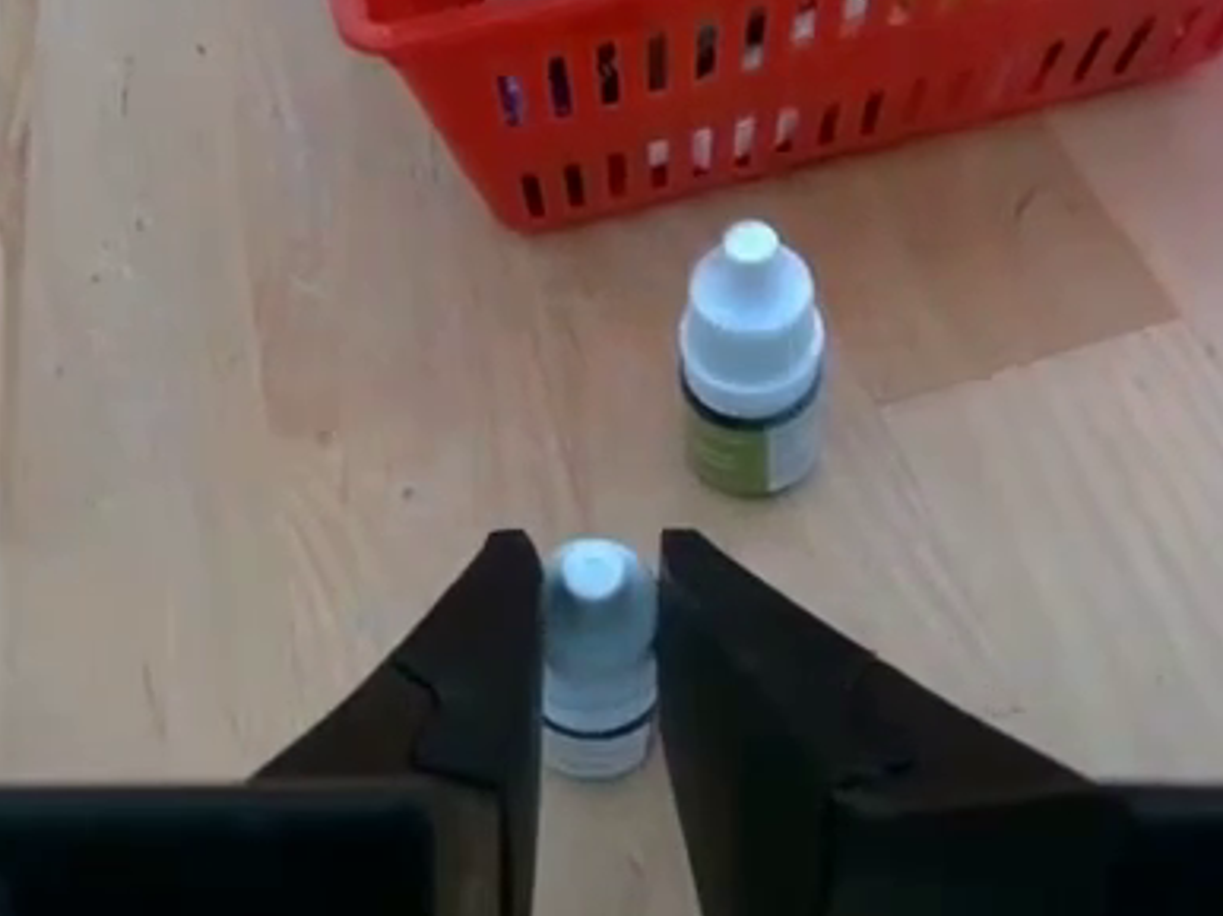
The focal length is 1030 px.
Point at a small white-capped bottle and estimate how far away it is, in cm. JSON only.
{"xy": [755, 340], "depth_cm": 12.4}
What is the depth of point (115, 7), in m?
0.248
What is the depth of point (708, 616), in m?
0.083
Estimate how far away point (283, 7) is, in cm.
23.6
